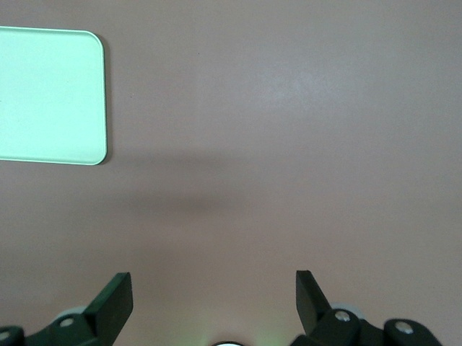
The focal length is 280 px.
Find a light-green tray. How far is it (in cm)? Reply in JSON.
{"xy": [52, 68], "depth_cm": 55.9}
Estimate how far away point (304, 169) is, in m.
0.583
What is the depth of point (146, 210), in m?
0.615
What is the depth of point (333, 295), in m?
0.637
